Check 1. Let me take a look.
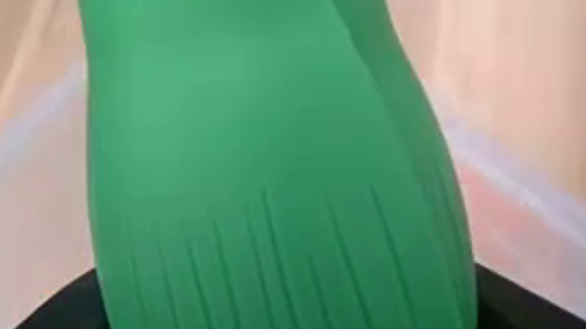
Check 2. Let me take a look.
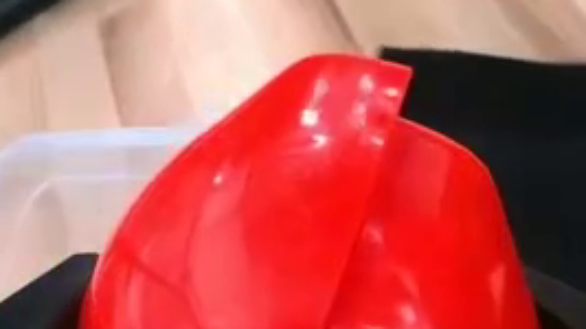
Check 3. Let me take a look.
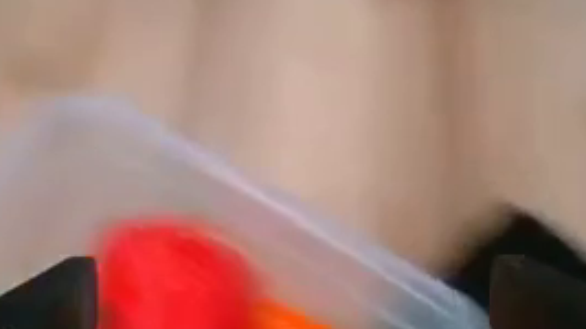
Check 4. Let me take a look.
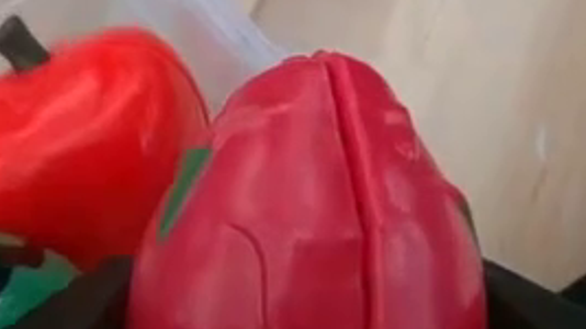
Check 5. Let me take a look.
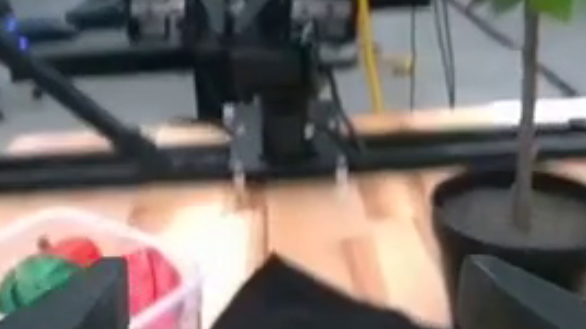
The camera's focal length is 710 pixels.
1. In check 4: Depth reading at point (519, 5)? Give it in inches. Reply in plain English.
Looks like 9.6 inches.
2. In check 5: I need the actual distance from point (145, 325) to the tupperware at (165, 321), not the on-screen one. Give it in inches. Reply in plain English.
~0.7 inches
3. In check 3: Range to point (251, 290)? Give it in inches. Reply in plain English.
Around 9.1 inches.
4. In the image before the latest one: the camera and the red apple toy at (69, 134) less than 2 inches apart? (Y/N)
N.
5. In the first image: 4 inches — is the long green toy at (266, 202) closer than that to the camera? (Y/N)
Y.
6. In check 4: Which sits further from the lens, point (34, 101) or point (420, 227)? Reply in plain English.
My answer is point (34, 101).
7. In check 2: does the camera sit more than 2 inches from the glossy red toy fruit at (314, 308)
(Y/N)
Y.
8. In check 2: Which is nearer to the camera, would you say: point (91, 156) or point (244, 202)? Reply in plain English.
Point (244, 202) is the nearer one.
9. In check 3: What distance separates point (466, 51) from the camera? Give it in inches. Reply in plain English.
Its depth is about 14.1 inches.
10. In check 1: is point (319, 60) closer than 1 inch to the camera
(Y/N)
N.
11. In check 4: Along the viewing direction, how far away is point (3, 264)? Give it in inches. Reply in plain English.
Depth: 4.3 inches.
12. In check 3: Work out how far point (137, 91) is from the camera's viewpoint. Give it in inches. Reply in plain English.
I'd estimate 13.5 inches.
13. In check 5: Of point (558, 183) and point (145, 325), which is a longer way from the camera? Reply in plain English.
Point (558, 183) is deeper.
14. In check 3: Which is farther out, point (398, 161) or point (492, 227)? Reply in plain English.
Point (398, 161), it's more distant.
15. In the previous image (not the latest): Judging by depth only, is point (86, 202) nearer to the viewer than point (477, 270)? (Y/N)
N.
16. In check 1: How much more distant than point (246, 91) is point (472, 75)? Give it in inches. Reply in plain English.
That's about 7.7 inches.
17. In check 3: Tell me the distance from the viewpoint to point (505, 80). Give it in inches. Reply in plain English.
It's about 13.8 inches away.
